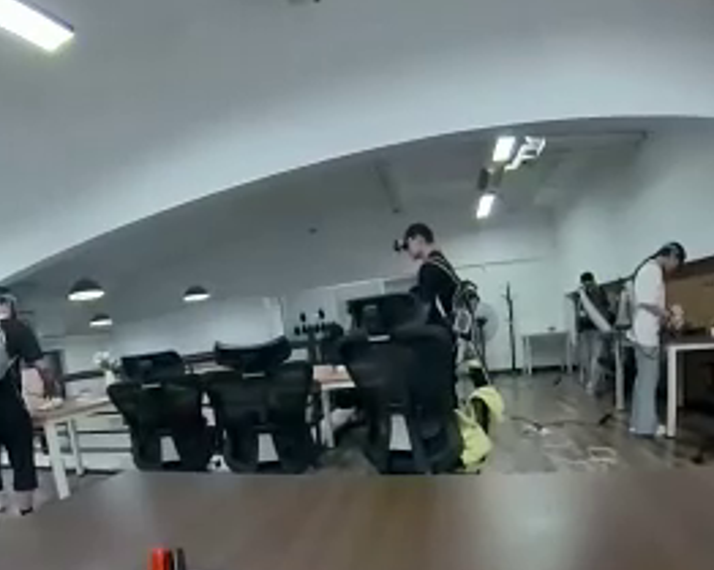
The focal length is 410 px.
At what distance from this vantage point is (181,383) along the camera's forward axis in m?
1.899

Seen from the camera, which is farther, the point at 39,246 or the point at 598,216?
the point at 598,216

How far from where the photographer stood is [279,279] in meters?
4.674

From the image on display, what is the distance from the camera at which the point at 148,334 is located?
4.458 m

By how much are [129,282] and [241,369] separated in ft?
11.519

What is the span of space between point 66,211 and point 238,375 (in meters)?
2.883

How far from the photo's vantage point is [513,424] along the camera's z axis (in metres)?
3.905

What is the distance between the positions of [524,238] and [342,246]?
2386 mm

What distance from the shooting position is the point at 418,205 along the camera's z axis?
572.2 centimetres

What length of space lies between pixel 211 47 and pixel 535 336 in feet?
15.792

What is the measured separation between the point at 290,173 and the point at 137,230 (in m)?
1.465

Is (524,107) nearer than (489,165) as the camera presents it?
Yes

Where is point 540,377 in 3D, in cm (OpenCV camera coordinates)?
(255.4, 114.3, 560.4)

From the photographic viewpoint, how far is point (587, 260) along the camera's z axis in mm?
5250

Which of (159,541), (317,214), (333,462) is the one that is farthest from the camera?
(317,214)

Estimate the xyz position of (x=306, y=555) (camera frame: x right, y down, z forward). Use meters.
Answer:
(-0.041, 0.274, 0.360)

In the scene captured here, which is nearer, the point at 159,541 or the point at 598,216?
the point at 159,541

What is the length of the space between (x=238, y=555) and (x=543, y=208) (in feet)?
19.440

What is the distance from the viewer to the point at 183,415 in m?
1.969

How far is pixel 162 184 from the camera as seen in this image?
3.125 meters

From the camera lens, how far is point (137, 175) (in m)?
3.180

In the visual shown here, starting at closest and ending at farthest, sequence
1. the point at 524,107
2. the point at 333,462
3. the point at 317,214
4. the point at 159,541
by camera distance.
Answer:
the point at 159,541, the point at 524,107, the point at 333,462, the point at 317,214

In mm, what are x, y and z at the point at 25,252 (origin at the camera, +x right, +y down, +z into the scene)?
(-3256, -552, 3418)
